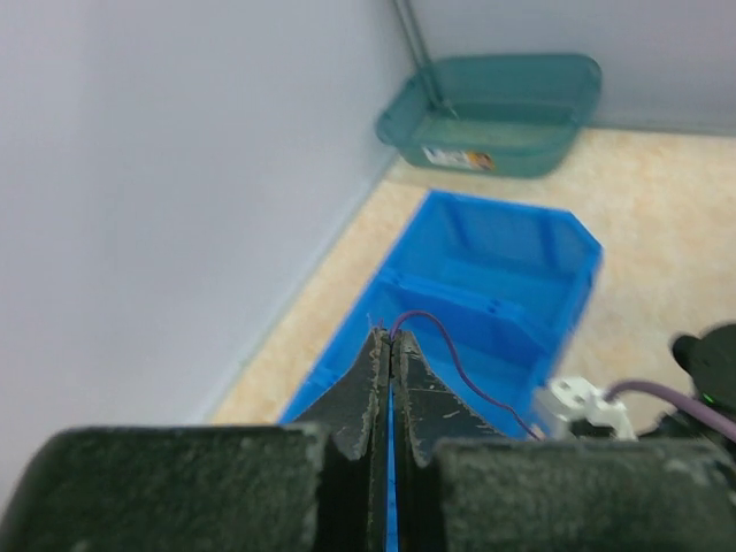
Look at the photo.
[request] Where along the depth axis is the spot at pixel (510, 242), counting from the camera?
a) 16.0 cm
b) 7.8 cm
c) 67.9 cm
d) 33.0 cm
[reply] c
[request] i need the depth for the spot at pixel (660, 322)
a) 30.7 cm
b) 57.5 cm
[reply] b
[request] Depth of the spot at pixel (722, 77) from the viewer?
a) 115.8 cm
b) 70.3 cm
[reply] b
[request] Does the spot at pixel (485, 104) sit beyond the 200 cm mark from the camera?
a) No
b) Yes
[reply] a
